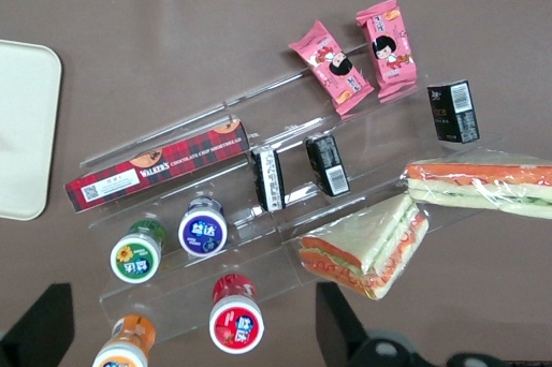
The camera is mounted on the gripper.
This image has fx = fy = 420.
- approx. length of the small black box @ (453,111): 7.2 centimeters
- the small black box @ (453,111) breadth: 5.1 centimeters
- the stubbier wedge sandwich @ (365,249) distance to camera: 39.6 centimeters
